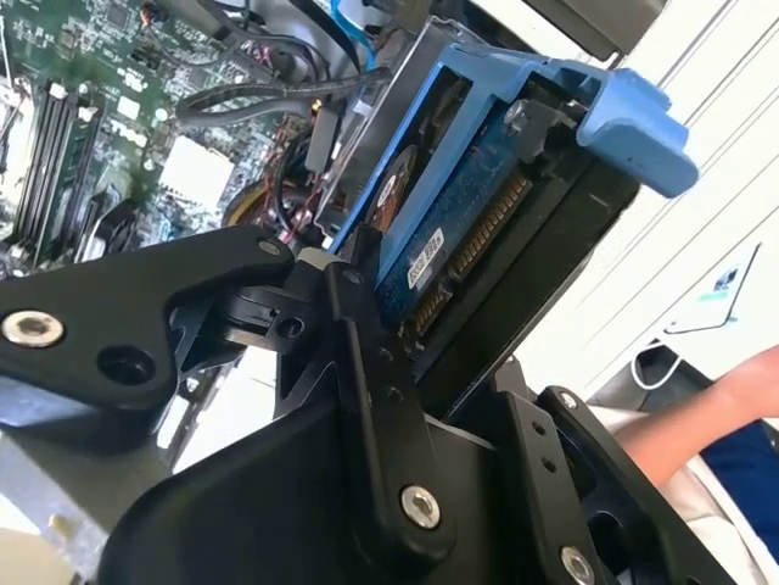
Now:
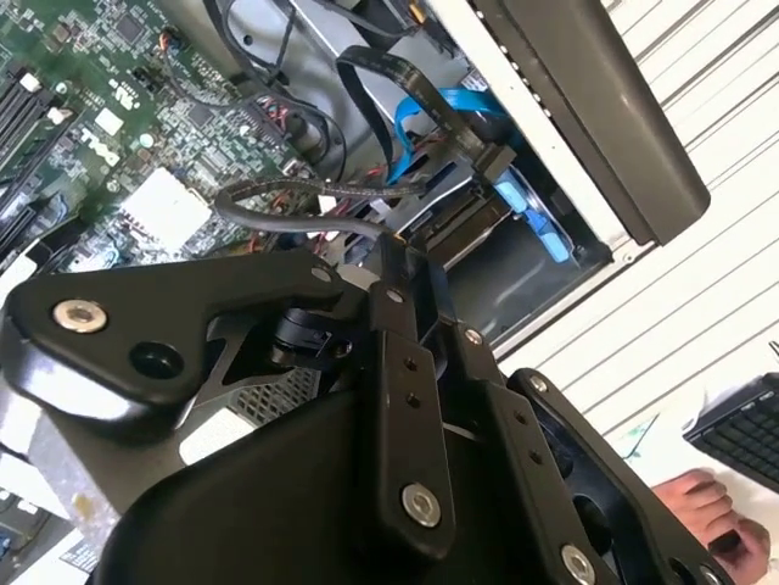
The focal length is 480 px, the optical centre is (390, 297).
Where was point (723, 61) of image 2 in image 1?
out of view
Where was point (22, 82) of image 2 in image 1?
[51, 92]
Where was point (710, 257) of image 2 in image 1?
[758, 74]
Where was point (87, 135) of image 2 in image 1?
[115, 126]
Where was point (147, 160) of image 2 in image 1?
[168, 132]
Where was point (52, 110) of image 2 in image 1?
[81, 109]
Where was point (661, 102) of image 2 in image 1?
out of view
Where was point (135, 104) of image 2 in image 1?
[143, 84]
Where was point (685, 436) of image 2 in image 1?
out of view
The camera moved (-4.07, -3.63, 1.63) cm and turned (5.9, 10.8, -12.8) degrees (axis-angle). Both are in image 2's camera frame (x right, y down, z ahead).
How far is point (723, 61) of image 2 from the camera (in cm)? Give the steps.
Match in image 1: out of view, so can't triangulate
Depth ≈ 33.4 cm
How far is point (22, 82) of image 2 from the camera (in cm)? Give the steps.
Match in image 1: (51, 92)
Lens distortion: small
Without the rotation = (51, 92) rotated by (-5.9, -10.8, 12.8) degrees = (-25, 34)
Shift in y = 34 - 82 = -48 px
Pixels from centre = 34 - 297 = -263 px
Depth = (focal length * move down - pixels from centre * move ahead) / shift = (480 * (-3.63) - (-263) * 1.63) / (-48) = (-1742.4 - (-428.69)) / (-48) = -1313.71 / (-48) = 27.4 cm
